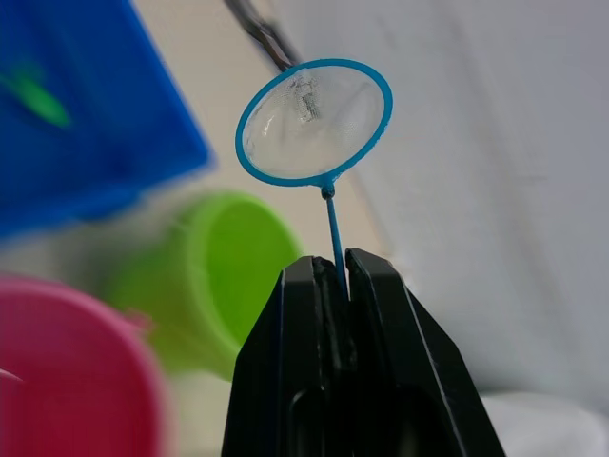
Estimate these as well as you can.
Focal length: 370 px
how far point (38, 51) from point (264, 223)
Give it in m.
0.196
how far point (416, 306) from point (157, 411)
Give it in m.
0.145
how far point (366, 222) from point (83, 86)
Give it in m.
0.432
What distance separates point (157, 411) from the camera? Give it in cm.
16.3
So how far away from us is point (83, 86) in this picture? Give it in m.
0.259
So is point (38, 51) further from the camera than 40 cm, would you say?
no
